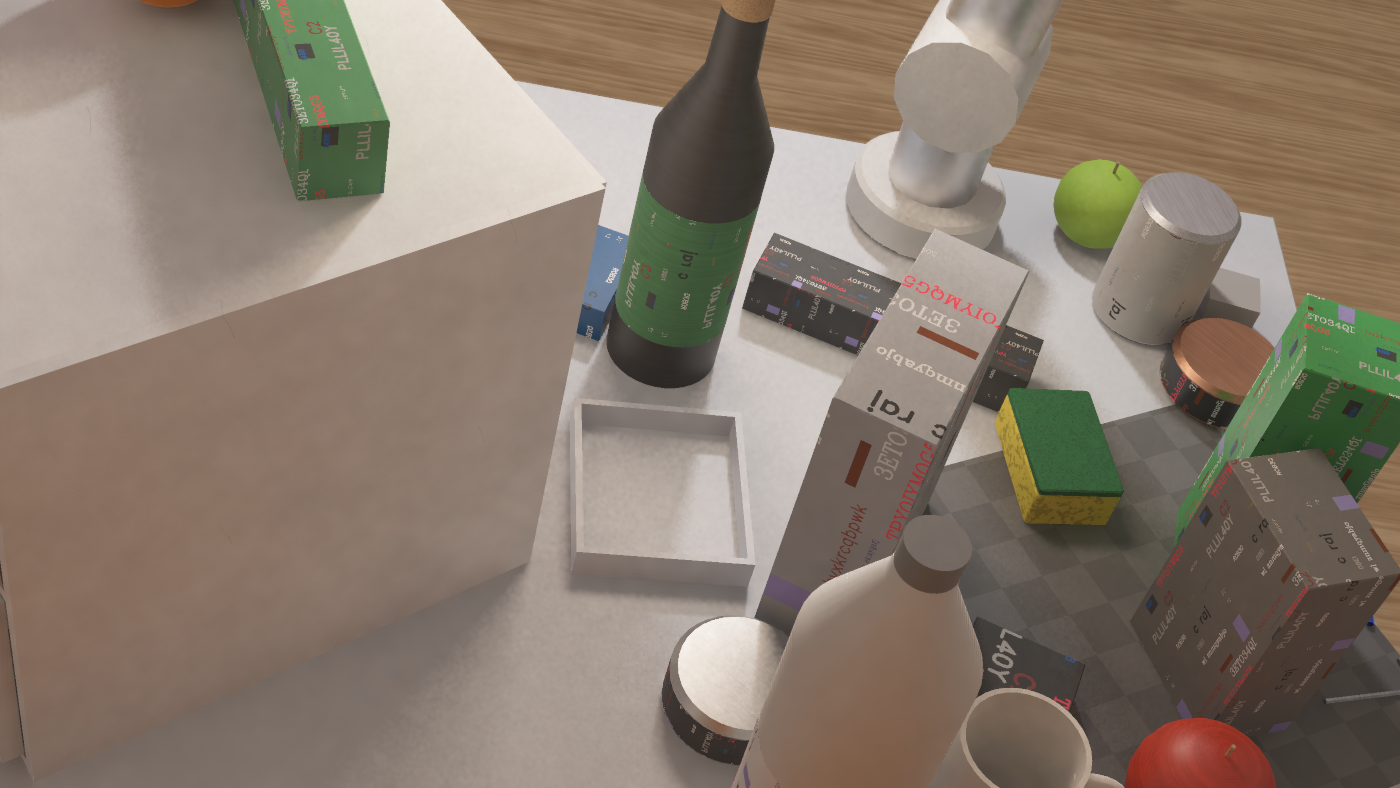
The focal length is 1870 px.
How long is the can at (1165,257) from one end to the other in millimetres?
127
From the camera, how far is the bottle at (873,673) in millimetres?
809
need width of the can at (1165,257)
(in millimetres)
72
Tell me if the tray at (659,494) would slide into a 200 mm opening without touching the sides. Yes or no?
Yes
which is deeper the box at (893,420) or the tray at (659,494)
tray
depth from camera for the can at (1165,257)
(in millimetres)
1314
